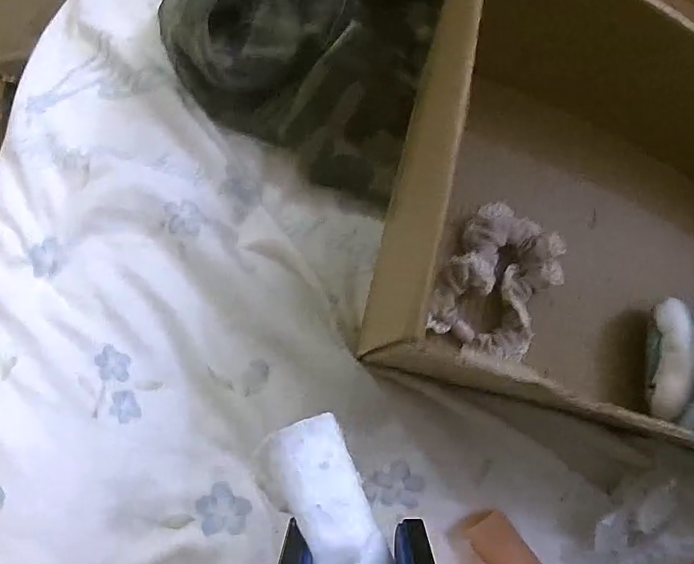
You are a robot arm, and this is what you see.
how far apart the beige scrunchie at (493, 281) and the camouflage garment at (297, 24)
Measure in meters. 0.163 m.
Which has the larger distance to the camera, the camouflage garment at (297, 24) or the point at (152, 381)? The camouflage garment at (297, 24).
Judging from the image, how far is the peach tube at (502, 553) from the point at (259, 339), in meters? 0.136 m.
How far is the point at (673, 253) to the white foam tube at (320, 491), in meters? 0.268 m.
